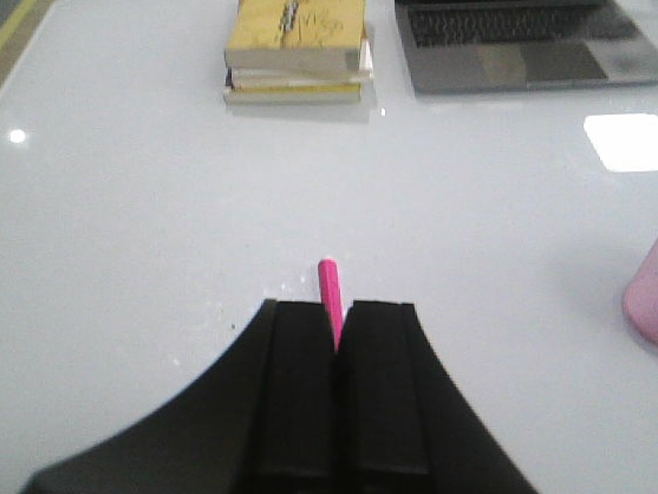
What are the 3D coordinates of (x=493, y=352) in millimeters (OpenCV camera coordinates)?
(122, 78, 434)

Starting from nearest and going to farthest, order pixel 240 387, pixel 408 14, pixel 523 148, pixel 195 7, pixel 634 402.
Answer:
1. pixel 240 387
2. pixel 634 402
3. pixel 523 148
4. pixel 408 14
5. pixel 195 7

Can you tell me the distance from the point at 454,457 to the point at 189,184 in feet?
1.702

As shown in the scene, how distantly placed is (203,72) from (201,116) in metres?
0.087

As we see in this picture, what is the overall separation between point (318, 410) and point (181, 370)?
371 mm

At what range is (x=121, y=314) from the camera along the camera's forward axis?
0.467 metres

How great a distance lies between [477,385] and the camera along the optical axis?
41.8cm

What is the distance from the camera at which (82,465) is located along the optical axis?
6.8 cm

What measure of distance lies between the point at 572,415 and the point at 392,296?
0.500ft

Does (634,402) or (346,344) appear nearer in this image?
(346,344)

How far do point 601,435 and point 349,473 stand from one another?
0.377m

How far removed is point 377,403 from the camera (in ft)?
0.279

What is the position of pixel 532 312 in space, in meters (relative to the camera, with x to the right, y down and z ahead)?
(0.159, 0.051, 0.456)

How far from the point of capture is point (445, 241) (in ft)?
1.659

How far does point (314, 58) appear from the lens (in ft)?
1.992

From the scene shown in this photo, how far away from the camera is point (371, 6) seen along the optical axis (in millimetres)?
795

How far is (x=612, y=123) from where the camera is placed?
60.3cm

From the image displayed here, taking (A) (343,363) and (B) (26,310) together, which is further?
(B) (26,310)

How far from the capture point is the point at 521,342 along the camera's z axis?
0.439 meters

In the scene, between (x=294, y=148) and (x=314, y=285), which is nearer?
(x=314, y=285)

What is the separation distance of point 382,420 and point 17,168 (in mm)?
608

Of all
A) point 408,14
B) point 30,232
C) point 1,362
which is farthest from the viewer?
point 408,14

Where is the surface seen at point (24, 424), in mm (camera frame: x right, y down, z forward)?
(-208, 121, 411)
